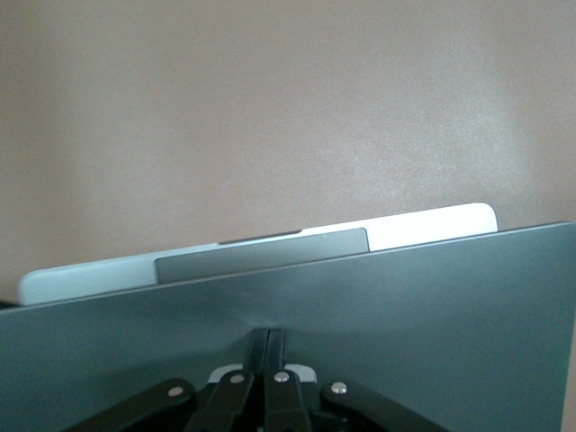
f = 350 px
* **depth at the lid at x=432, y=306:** 0.162 m
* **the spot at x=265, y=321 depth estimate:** 0.160 m
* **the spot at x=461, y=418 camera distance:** 0.171 m
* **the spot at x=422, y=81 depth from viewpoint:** 0.230 m
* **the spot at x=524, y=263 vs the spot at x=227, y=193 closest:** the spot at x=524, y=263
